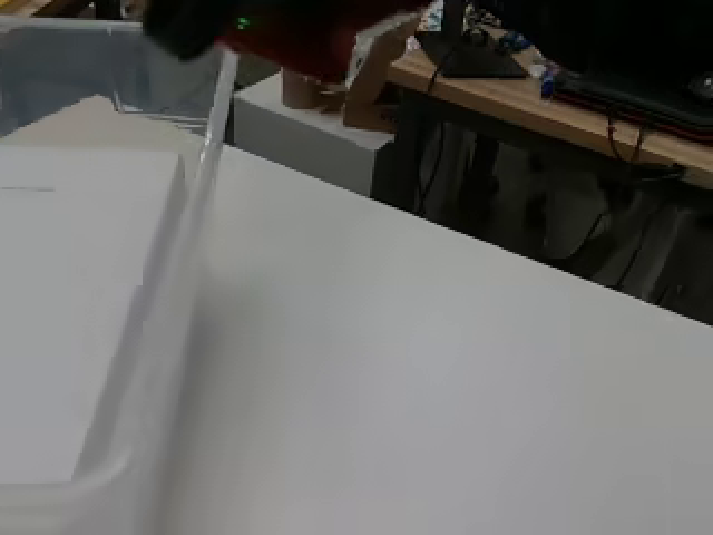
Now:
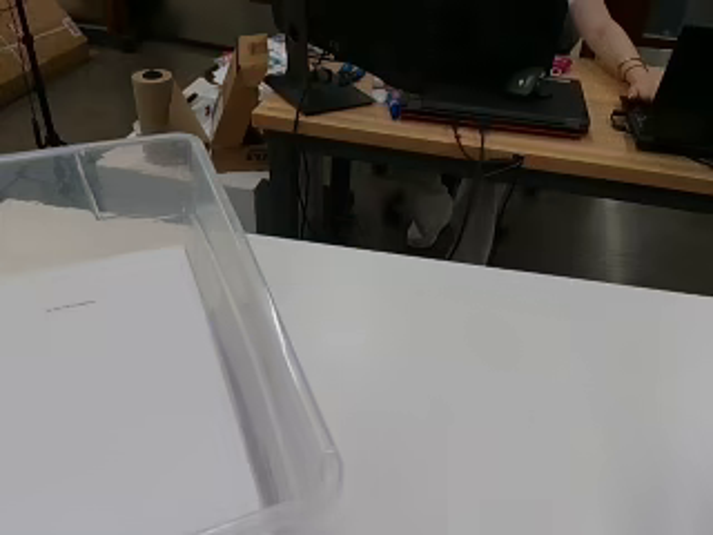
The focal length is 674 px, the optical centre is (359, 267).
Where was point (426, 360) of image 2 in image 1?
[462, 364]
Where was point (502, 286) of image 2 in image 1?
[592, 303]
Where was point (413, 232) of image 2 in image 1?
[551, 238]
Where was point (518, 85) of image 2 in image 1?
[702, 85]
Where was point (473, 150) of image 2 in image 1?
[625, 148]
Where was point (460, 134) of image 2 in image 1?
[615, 127]
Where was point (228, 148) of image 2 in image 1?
[364, 104]
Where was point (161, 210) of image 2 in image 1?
[182, 114]
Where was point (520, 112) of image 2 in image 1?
[697, 116]
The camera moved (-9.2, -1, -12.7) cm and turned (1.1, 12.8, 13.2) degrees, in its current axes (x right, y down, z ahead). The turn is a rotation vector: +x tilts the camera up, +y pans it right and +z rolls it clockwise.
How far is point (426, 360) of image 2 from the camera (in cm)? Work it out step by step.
Match in image 1: (462, 364)
Lens distortion: small
Corrected for the turn = (462, 364) rotated by (-1.1, -12.8, -13.2) degrees = (333, 367)
Parallax in x = 333 - 426 = -93 px
Pixels from centre = 333 - 359 = -26 px
Depth = (focal length * move right - pixels from centre * move ahead) / parallax = (674 * (-9.2) - (-26) * (-12.7)) / (-93) = (-6200.8 - 330.2) / (-93) = -6531 / (-93) = 70.2 cm
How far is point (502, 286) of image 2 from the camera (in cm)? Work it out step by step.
Match in image 1: (592, 303)
Lens distortion: small
Corrected for the turn = (592, 303) rotated by (-1.1, -12.8, -13.2) degrees = (438, 279)
Parallax in x = 438 - 502 = -64 px
Pixels from centre = 438 - 359 = 79 px
Depth = (focal length * move right - pixels from centre * move ahead) / parallax = (674 * (-9.2) - 79 * (-12.7)) / (-64) = (-6200.8 - (-1003.3)) / (-64) = -5197.5 / (-64) = 81.2 cm
